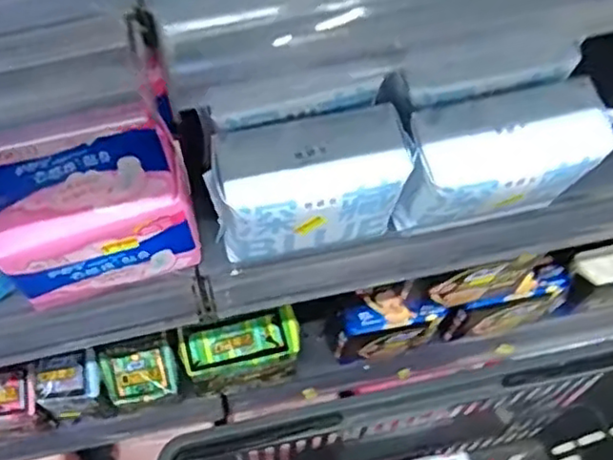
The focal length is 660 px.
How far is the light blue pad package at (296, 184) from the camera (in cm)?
41.8
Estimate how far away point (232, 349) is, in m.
0.686
